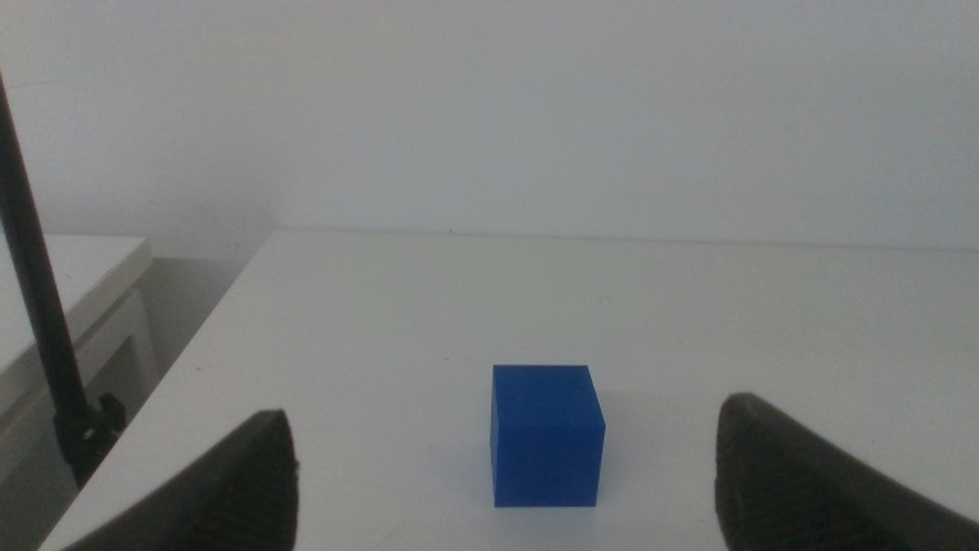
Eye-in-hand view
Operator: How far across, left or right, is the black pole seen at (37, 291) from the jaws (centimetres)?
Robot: left 28.8 cm
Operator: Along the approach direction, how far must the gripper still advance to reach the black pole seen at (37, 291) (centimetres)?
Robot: 30.8 cm
